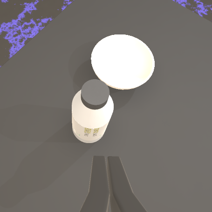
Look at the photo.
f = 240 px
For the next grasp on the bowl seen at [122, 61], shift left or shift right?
With the gripper as reference, the bowl sits to the right.
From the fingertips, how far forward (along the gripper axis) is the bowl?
Projected onto the approach axis, the distance from the fingertips to the bowl comes to 12.1 inches.
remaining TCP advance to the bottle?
The along-axis distance from the fingertips to the bottle works out to 5.6 inches.
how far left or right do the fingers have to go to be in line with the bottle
For the fingers to line up with the bottle, the hand should shift 0.2 inches left.
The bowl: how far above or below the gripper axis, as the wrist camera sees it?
For the arm to point straight at the bowl, its up/down shift in the gripper's own frame is 0.5 inches up.
